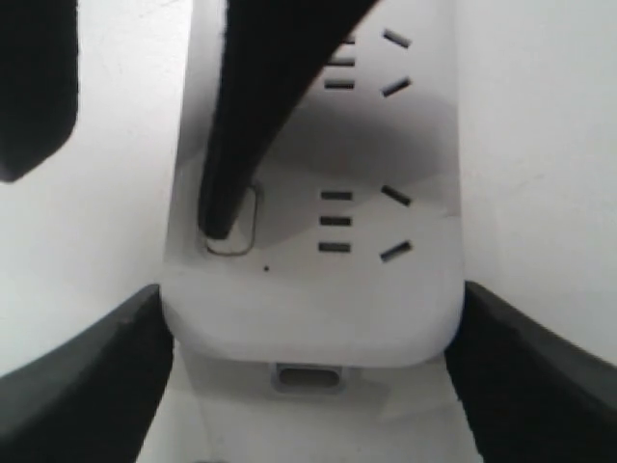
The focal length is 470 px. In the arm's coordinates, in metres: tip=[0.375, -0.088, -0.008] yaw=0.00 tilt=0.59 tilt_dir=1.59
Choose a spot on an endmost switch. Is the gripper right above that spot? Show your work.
Endmost switch: at (247, 236)
Spot straight below the gripper: (313, 336)
Gap right in the picture ≈ -0.014 m
Gap up in the picture ≈ 0.021 m
Picture right, in the arm's axes = (cos(yaw), sin(yaw)) = (cos(0.00), sin(0.00)) = (1.000, 0.000)
Picture up, in the arm's axes = (-sin(yaw), cos(yaw)) = (0.000, 1.000)
Move = gap right × picture right + gap up × picture up = -0.014 × (1.000, 0.000) + 0.021 × (0.000, 1.000) = (-0.014, 0.021) m
New position = tip + move = (0.375, -0.088) + (-0.014, 0.021) = (0.361, -0.067) m
Length of the move = √((-0.014)² + 0.021²) = 0.025 m
Lined up (within 0.02 m)? 0.025 ≥ 0.02, so no
